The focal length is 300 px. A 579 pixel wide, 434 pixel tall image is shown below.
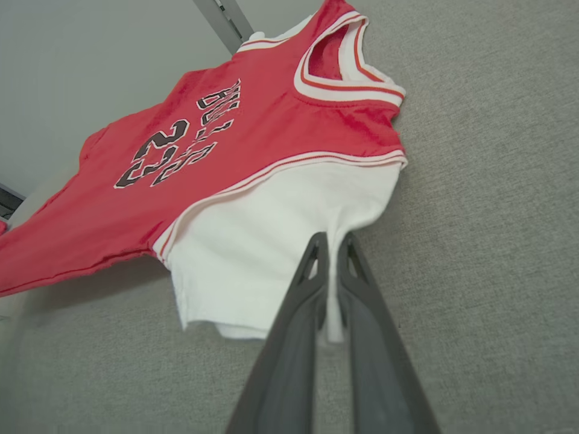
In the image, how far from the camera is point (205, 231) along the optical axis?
167 millimetres

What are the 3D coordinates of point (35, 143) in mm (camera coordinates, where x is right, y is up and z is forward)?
(-761, 221, 945)

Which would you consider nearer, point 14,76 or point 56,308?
point 56,308

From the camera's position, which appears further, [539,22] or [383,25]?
[383,25]

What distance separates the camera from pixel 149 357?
8.27 inches

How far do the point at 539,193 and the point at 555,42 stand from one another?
0.120 metres

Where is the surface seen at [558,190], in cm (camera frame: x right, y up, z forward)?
(12.8, 1.3, 12.7)

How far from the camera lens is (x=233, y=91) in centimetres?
31.9

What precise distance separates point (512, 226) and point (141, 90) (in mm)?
894

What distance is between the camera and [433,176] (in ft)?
0.532

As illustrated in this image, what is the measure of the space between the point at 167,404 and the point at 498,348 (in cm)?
18.9

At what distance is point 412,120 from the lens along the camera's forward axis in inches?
7.46

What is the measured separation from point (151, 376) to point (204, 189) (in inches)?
5.10

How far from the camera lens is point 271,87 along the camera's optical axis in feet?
0.902

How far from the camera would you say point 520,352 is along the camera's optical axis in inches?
4.39

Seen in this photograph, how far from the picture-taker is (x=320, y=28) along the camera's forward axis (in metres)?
0.295

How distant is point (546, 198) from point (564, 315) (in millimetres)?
54

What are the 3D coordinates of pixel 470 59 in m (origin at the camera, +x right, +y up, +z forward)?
(0.127, 0.112, 0.195)

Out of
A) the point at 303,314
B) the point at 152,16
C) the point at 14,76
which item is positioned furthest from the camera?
the point at 14,76

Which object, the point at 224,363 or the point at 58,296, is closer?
the point at 224,363

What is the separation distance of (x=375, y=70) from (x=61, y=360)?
347mm

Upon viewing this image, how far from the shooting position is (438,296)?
0.442 ft

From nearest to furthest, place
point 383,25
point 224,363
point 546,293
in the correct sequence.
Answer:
point 546,293 → point 224,363 → point 383,25
